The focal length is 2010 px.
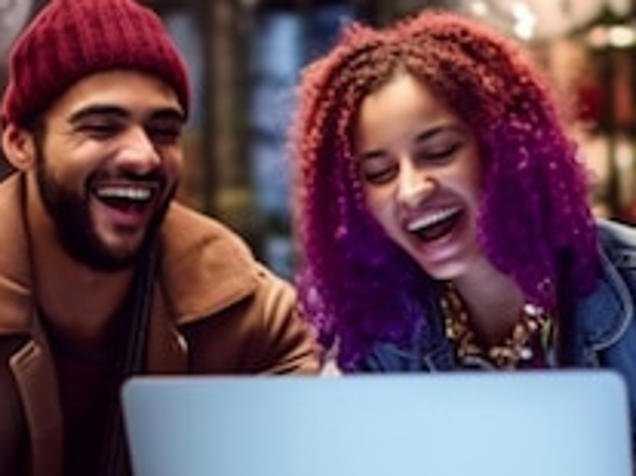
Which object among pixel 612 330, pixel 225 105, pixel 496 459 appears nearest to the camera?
pixel 496 459

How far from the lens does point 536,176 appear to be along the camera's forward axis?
229cm

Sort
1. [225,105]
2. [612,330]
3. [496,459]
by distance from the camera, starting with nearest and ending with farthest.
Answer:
1. [496,459]
2. [612,330]
3. [225,105]

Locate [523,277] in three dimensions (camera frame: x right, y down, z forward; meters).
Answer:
(0.23, 0.05, 2.26)

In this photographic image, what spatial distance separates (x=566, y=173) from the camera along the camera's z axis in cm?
233

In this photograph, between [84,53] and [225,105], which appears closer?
[84,53]

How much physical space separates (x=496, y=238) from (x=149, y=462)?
0.78 metres

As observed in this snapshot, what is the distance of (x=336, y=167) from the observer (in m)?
2.35

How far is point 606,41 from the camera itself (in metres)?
5.96

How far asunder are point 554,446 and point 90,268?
4.07 ft

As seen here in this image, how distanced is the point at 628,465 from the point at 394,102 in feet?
3.13

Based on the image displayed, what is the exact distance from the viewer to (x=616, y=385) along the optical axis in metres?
1.36

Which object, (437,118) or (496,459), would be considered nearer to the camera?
(496,459)

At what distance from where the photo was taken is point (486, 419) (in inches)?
55.7

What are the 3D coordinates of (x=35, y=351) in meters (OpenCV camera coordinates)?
(-0.34, 0.14, 2.42)

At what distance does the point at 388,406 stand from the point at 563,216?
87cm

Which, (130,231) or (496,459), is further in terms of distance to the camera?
(130,231)

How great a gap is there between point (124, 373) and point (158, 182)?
0.24m

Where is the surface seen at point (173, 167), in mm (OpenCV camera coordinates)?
(-182, -89, 2553)

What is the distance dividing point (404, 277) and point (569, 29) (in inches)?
85.6

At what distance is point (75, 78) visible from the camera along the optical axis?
254 centimetres

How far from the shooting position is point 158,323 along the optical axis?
8.32 feet

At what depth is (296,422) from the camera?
149 cm
